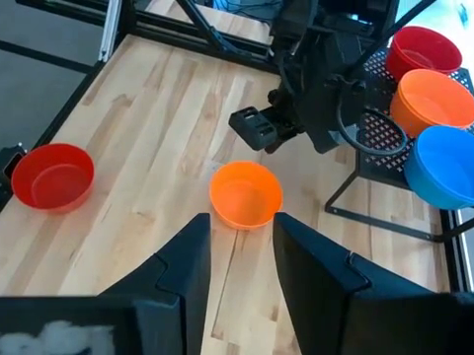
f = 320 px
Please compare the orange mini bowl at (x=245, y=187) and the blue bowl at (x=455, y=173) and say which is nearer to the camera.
It looks like the blue bowl is nearer.

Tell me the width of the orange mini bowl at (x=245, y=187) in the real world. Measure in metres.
It measures about 0.114 metres.

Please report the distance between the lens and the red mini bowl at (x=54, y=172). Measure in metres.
Around 0.535 metres.

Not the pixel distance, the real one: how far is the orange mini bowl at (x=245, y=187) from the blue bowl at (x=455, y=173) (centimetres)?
Looks like 31.4 centimetres.

